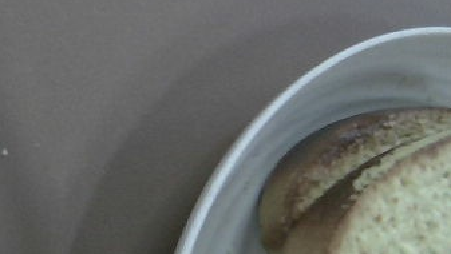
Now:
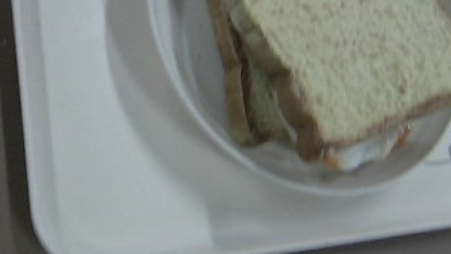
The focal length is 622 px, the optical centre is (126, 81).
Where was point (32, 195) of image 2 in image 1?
out of view
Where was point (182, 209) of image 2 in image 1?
out of view
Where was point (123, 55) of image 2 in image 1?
out of view
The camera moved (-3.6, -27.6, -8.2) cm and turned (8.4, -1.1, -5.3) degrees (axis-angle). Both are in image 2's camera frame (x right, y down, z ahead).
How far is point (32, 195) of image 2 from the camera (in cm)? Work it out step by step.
In image 1: out of view, so can't triangulate
Depth by eye ≈ 27.5 cm
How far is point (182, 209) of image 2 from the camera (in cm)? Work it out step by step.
In image 1: out of view, so can't triangulate
Depth by eye ≈ 30.8 cm
